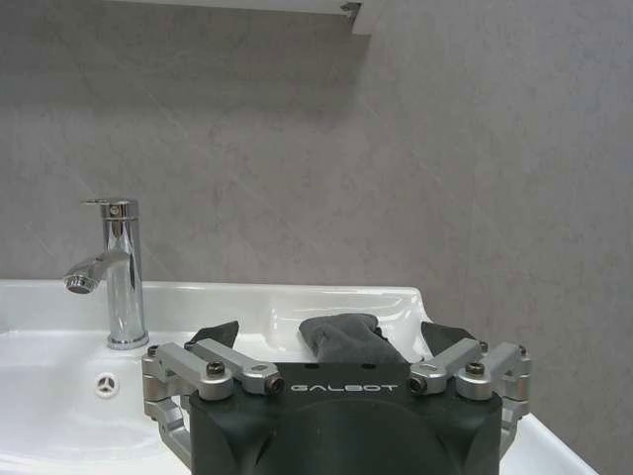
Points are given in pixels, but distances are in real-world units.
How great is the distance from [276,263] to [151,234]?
18.4 centimetres

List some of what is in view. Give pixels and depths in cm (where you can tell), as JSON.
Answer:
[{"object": "wall", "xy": [396, 148], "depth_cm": 56.2}, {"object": "mirror-bright chrome faucet", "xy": [119, 272]}]

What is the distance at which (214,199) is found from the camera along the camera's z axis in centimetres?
55.6

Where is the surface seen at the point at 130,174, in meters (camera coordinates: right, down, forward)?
(-0.256, -0.092, 0.544)

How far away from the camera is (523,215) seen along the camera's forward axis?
0.583 m

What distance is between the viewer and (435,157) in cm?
56.6

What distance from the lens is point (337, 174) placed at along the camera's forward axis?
1.842ft

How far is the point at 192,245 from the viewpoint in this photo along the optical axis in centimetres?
56.2

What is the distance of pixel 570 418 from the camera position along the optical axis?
622 mm

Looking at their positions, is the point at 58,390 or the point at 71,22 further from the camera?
the point at 71,22

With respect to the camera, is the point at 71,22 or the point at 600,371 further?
the point at 600,371

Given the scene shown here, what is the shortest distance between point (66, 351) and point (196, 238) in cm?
21.5

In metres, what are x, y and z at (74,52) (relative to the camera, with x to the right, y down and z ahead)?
(-0.321, -0.254, 0.521)

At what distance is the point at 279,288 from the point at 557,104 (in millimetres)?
491

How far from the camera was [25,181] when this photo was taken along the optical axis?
1.763 feet

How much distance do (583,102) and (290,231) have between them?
1.553 feet

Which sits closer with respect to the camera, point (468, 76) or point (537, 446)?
point (537, 446)

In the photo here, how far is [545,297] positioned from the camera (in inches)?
23.57
